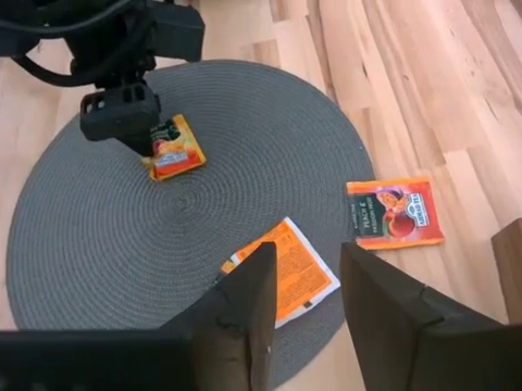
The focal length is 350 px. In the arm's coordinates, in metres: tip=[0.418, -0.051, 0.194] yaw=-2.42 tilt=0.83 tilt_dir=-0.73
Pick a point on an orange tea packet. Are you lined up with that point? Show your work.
Orange tea packet: at (393, 205)
Going straight down, the gripper lands at: (322, 329)
Gap right in the picture ≈ 0.069 m
Gap up in the picture ≈ 0.104 m
Picture right, in the arm's axes = (cos(yaw), sin(yaw)) = (cos(-2.42), sin(-2.42)) = (-0.751, -0.661)
Picture up, in the arm's axes = (-sin(yaw), cos(yaw)) = (0.661, -0.751)
Move = gap right × picture right + gap up × picture up = 0.069 × (-0.751, -0.661) + 0.104 × (0.661, -0.751) = (0.017, -0.124) m
Goal = tip + move = (0.418, -0.051) + (0.017, -0.124) = (0.435, -0.175) m
Distance to move = √(0.017² + (-0.124)²) = 0.125 m
Lined up (within 0.02 m)? 0.125 ≥ 0.02, so no
